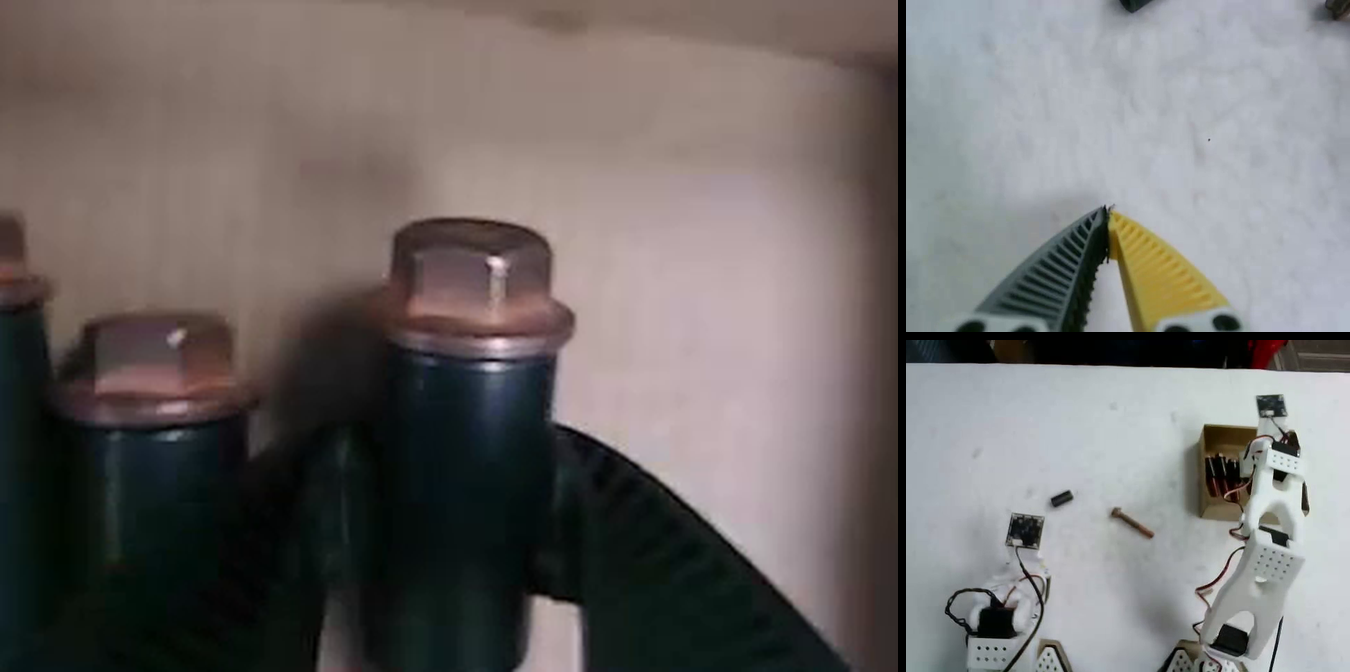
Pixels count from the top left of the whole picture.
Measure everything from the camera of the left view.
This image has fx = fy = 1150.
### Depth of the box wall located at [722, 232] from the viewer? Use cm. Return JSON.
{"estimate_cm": 12.8}

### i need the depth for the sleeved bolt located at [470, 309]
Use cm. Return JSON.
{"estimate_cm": 10.9}

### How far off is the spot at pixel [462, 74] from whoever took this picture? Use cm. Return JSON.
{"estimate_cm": 12.6}

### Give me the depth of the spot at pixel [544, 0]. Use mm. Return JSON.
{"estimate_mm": 119}

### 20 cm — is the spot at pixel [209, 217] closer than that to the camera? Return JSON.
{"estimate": true}

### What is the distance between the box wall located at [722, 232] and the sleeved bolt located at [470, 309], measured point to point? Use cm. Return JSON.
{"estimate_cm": 3.5}

